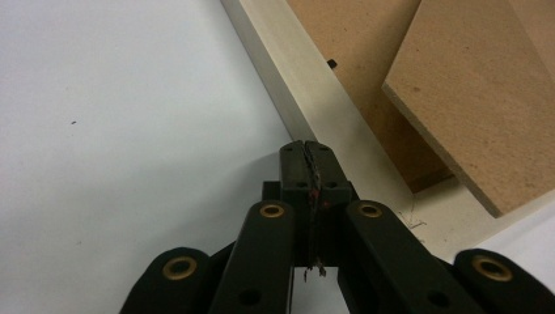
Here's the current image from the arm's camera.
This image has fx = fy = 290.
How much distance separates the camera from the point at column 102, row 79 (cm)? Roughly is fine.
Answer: 13 centimetres.
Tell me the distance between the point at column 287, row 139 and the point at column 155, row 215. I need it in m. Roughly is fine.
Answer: 0.06 metres.
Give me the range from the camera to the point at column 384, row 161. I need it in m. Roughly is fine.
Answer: 0.13 metres.
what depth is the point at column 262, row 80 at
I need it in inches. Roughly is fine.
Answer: 6 inches.
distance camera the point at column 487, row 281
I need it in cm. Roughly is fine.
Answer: 5 centimetres.
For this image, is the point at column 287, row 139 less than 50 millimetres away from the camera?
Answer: No.
